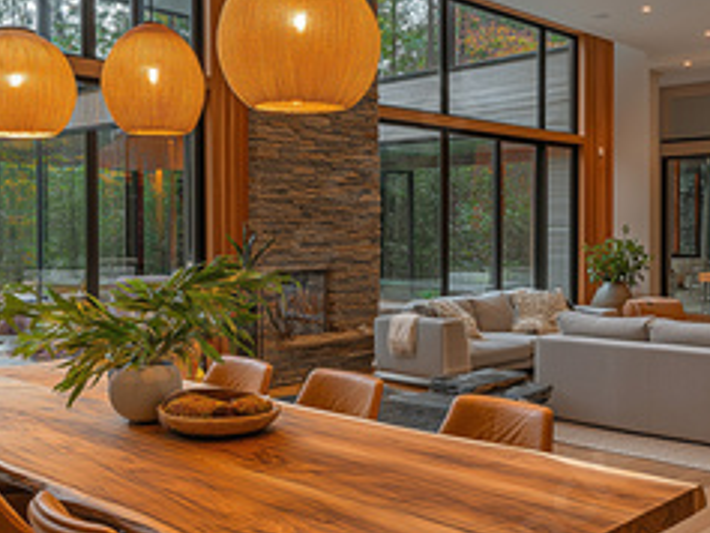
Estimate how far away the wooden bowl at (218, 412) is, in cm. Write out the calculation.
Endpoints: (157, 412), (279, 412)
Actual size: about 33.9 cm
Apparent size = 279 - 157 = 122 px
Focal length: about 840 px
Distance from the camera = focal length * actual size / apparent size = 840 * 33.9 / 122 = 233.4 cm
